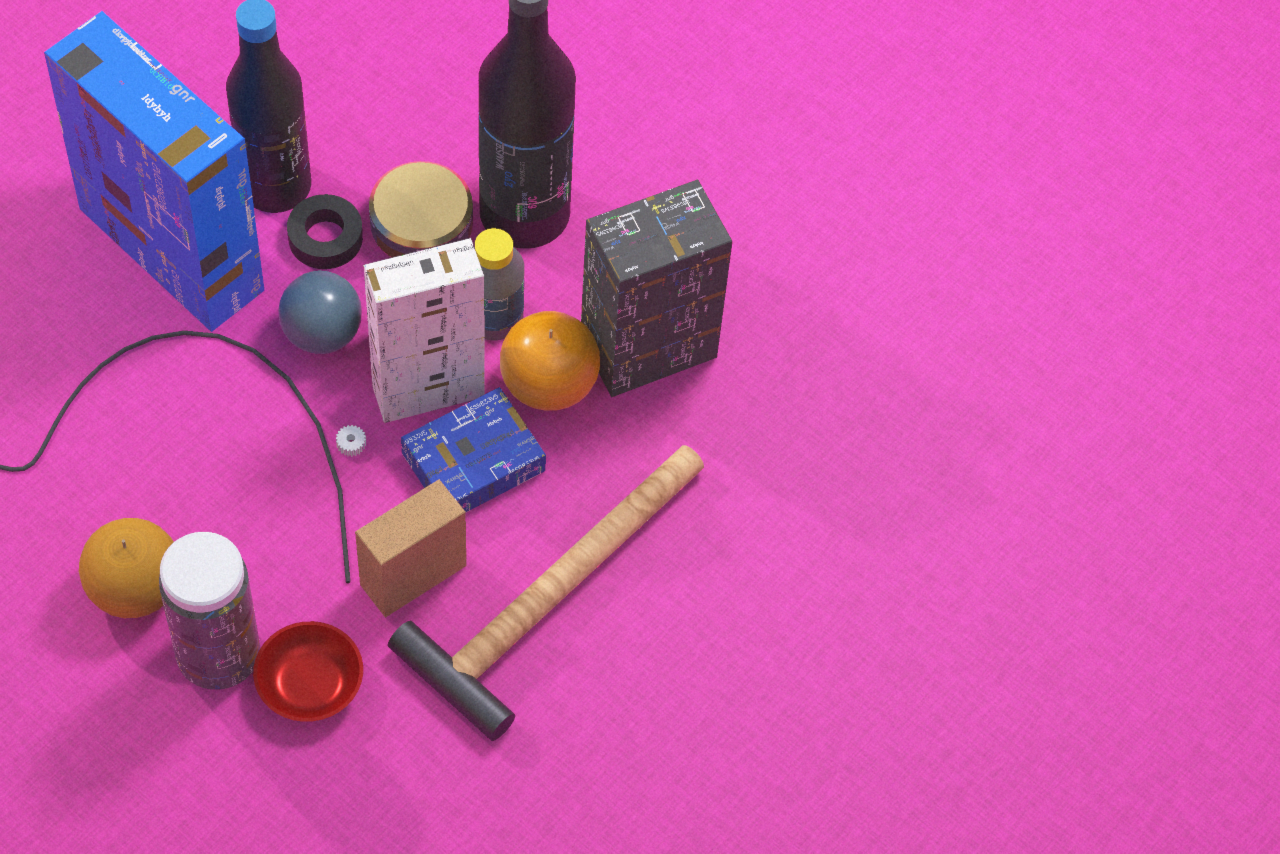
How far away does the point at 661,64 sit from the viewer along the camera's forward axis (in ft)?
8.150

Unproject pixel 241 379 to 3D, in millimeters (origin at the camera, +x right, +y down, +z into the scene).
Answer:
(-320, -38, 2315)

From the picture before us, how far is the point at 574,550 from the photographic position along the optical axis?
2227 millimetres

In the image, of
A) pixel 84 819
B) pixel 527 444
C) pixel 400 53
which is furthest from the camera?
pixel 400 53

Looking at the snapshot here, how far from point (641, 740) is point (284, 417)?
15.52 inches

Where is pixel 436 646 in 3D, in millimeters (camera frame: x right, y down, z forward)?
(-154, 166, 2183)

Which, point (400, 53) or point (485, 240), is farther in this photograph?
point (400, 53)

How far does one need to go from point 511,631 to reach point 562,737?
0.089m

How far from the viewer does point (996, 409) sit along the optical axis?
2.332m

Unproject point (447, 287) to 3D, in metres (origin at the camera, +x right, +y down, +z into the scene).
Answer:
(-0.144, -0.104, 2.154)

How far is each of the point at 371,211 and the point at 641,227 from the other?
0.278 m

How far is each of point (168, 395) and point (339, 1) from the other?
41.3 centimetres

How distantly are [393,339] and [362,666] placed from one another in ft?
0.816

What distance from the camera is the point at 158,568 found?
216.4cm

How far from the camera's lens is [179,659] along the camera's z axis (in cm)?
215.8

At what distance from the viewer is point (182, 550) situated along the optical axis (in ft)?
6.800

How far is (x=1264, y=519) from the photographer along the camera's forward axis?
2.294 m

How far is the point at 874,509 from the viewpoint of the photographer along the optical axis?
2.283 metres

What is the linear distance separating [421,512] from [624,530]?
0.565ft

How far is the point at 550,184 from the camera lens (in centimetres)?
231.4

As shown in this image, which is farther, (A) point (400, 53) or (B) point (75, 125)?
(A) point (400, 53)

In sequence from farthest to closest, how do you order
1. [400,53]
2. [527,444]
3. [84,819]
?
[400,53] → [527,444] → [84,819]
